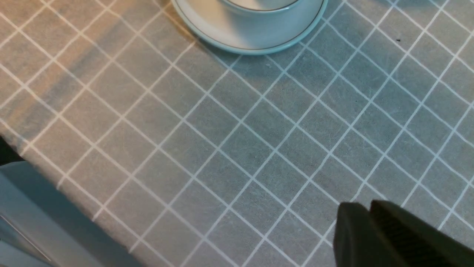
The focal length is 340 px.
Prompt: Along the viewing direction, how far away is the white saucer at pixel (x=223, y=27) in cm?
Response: 36.5

